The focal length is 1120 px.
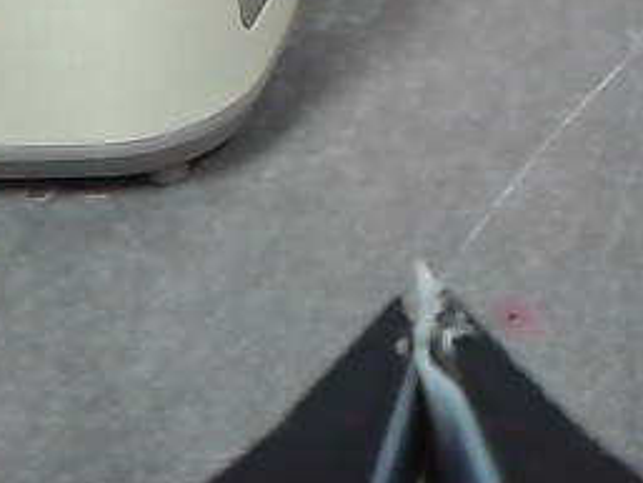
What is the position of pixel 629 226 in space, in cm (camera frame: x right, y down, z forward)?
(9.1, -0.4, 32.9)

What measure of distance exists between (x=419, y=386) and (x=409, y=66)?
1.008 feet

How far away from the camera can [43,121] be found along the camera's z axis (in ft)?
1.119

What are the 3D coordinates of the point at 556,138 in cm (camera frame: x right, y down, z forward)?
(7.8, -3.3, 36.7)

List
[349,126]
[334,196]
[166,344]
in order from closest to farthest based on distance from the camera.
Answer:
[166,344] → [334,196] → [349,126]

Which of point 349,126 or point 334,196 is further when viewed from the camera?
point 349,126

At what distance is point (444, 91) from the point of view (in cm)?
39.6

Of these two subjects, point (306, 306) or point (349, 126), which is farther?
point (349, 126)

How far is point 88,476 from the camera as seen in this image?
0.280 metres

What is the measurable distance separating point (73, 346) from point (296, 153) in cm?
10.0

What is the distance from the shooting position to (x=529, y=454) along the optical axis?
0.093 metres

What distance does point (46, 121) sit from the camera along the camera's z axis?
1.119ft

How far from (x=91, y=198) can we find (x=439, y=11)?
16.1 cm

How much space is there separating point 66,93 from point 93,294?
0.058 m

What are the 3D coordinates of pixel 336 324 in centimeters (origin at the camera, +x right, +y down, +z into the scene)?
(0.4, 2.2, 31.2)

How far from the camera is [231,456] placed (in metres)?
0.281

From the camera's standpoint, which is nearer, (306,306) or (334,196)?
(306,306)

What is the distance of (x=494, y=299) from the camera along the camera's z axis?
0.312 metres

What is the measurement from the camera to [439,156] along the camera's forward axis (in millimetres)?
365

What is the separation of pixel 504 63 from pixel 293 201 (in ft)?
0.345

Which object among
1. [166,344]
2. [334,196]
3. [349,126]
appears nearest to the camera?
[166,344]

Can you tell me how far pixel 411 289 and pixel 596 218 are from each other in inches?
2.48

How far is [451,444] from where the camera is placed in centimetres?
10.5
